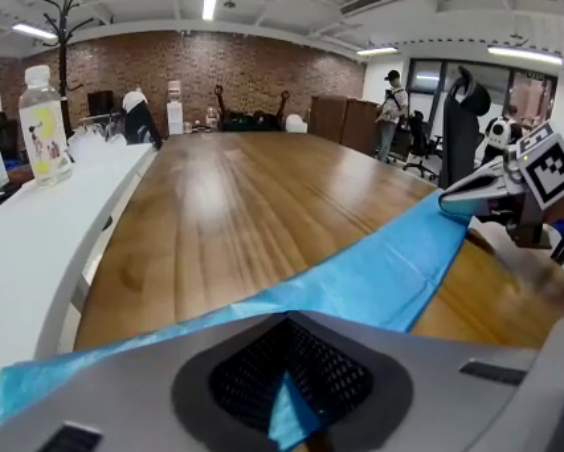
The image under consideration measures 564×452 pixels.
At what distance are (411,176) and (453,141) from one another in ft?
1.153

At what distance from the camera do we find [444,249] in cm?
19.2

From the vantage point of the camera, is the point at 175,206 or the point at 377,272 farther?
the point at 175,206

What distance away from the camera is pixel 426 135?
2929mm

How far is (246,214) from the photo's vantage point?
23.7cm

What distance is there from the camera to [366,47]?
3.696 meters

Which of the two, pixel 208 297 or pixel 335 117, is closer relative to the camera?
pixel 208 297

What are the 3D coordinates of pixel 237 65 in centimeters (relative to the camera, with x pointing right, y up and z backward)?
(-96.4, 345.2, -351.3)

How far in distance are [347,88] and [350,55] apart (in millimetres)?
935

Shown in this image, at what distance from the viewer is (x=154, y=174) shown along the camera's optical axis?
319 mm

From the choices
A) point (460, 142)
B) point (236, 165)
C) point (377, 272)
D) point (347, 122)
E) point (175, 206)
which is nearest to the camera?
point (377, 272)

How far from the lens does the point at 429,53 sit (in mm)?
3034

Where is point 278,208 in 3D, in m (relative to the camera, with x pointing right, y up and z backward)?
(-0.004, 0.022, -0.255)

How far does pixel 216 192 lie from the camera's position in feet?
0.914

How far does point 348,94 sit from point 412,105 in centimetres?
177.3

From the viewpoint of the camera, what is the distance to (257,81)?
385.3cm

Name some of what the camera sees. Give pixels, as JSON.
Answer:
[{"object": "blue film", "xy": [287, 398]}]

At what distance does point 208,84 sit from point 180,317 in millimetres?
4788
